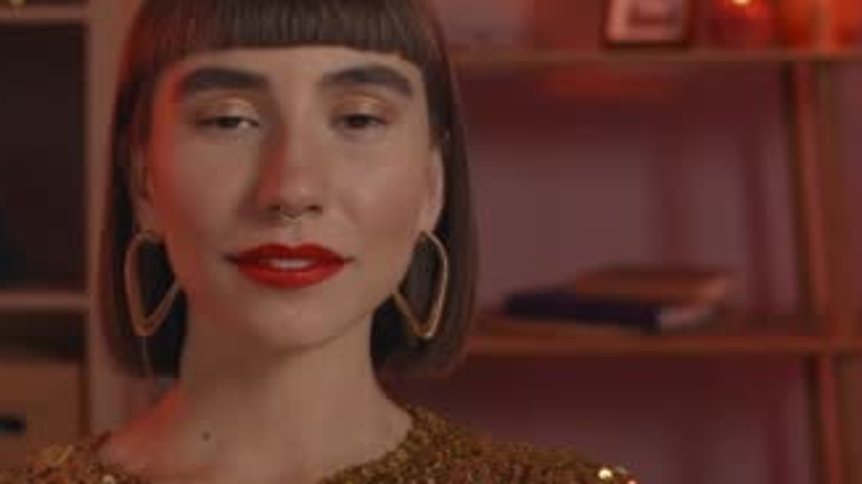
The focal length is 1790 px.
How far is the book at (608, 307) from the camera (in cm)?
232.8
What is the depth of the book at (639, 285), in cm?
238.9
